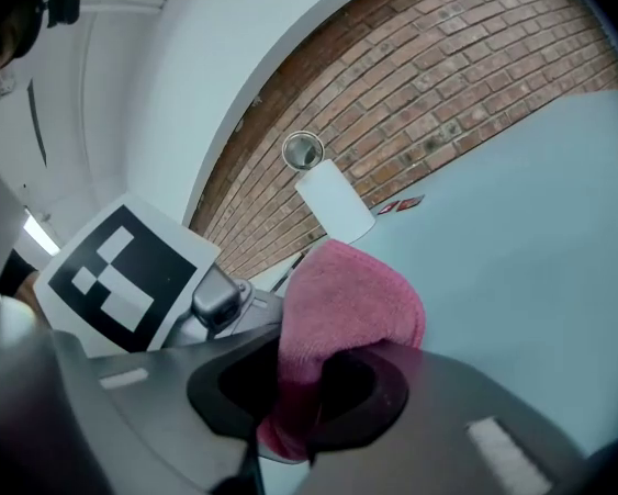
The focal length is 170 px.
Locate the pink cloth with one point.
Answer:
(349, 299)

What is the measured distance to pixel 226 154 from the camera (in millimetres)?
771

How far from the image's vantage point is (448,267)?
15.5 cm

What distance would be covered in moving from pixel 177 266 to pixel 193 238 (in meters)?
0.017

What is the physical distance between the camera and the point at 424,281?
6.55 inches

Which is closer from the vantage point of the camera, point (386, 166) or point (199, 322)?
point (199, 322)

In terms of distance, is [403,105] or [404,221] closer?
[404,221]

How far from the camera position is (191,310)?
68 mm

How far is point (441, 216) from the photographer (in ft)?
0.788

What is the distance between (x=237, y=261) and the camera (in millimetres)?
1209

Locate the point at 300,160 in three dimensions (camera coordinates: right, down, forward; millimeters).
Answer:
(-28, -288, 510)

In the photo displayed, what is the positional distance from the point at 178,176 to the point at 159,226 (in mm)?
1172

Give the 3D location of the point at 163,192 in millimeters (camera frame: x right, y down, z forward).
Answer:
(-1174, -442, 1029)

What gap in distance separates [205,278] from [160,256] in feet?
0.081

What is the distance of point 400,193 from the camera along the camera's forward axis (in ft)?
1.698

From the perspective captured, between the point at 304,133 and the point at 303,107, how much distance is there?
8.98 inches

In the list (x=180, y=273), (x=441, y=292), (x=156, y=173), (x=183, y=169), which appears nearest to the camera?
(x=180, y=273)

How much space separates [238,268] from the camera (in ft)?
4.093
